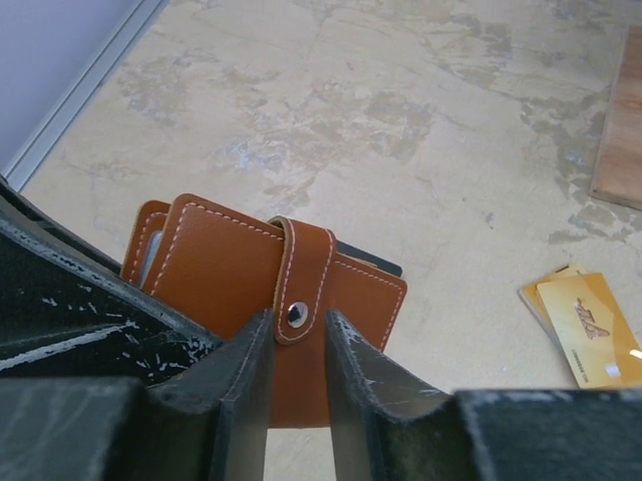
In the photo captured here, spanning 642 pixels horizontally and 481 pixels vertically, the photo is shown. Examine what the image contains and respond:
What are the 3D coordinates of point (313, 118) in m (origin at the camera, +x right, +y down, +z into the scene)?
(-0.009, -0.133, 0.477)

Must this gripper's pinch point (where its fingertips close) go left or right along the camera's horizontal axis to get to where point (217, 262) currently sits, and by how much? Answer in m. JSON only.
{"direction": "left", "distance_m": 0.025}

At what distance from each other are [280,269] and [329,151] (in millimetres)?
330

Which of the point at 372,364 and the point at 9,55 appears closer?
the point at 372,364

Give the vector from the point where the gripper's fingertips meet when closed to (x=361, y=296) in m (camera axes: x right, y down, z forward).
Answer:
(0.022, -0.008, 0.014)

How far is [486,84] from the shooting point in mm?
477

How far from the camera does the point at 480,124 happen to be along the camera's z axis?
45.4 cm

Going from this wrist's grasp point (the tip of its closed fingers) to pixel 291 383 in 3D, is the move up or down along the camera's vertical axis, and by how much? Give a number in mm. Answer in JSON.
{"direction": "down", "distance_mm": 23}

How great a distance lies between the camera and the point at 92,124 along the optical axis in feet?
1.66

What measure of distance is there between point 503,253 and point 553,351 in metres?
0.09

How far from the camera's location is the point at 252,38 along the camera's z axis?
54.3 centimetres

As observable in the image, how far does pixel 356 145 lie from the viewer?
0.46 metres

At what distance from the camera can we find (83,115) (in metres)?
0.51

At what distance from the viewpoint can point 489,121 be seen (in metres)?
0.46

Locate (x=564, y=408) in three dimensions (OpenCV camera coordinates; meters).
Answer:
(0.018, 0.013, 0.033)

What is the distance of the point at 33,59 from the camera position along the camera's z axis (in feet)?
1.76

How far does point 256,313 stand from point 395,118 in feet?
1.23

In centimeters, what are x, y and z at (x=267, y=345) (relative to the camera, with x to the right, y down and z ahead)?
(-1.6, 3.0, 12.5)

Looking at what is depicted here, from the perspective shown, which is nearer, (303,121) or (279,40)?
(303,121)

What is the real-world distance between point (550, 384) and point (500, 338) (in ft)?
0.16

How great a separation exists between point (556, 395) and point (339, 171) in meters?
0.42

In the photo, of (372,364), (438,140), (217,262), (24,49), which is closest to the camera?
(372,364)

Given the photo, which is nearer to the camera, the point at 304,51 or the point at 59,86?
the point at 304,51

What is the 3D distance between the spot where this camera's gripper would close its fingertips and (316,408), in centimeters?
3.9

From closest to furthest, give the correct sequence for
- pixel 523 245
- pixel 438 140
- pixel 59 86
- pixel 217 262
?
pixel 217 262 → pixel 523 245 → pixel 438 140 → pixel 59 86

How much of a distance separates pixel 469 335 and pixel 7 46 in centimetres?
60.0

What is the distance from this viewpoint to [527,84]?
47.1 centimetres
